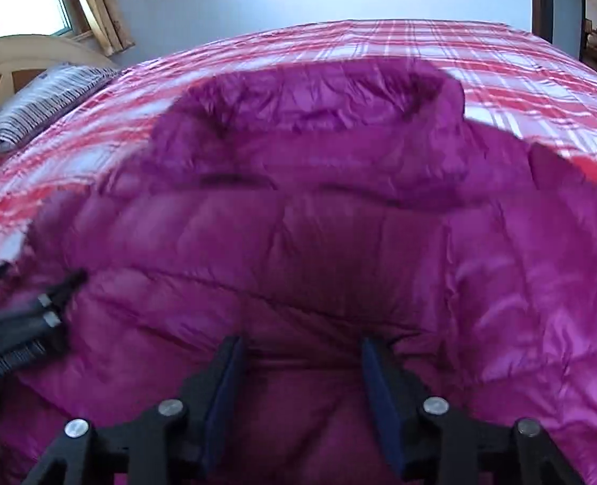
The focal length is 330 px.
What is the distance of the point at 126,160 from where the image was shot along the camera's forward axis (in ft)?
0.82

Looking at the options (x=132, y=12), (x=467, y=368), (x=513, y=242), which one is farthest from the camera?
(x=132, y=12)

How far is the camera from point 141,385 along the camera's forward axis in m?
0.11

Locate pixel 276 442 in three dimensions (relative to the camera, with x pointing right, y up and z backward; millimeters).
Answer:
(-7, -63, -90)

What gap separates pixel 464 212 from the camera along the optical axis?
0.460 ft

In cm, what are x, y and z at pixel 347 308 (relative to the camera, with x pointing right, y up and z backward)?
(1.8, -2.4, -12.0)

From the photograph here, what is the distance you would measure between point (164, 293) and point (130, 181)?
129 millimetres

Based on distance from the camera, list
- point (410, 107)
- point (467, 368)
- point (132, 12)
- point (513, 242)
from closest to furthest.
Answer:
point (467, 368) → point (513, 242) → point (410, 107) → point (132, 12)

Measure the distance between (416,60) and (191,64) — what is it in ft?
2.35

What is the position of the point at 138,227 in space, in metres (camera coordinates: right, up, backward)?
(-0.091, 0.009, -0.170)

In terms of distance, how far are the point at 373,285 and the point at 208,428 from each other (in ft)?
0.26

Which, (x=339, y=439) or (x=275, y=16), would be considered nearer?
(x=339, y=439)

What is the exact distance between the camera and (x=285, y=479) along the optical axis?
0.08 m

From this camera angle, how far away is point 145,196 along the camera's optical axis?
195mm

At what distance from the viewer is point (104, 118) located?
534 millimetres

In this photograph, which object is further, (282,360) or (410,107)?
(410,107)

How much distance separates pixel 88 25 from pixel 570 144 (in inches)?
78.41

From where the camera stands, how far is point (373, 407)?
8.9 cm

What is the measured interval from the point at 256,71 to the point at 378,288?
21.8 cm

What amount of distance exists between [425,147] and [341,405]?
13.0cm

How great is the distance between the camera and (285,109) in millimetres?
252

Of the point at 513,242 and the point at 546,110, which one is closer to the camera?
the point at 513,242

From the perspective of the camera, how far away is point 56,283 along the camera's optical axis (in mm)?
158
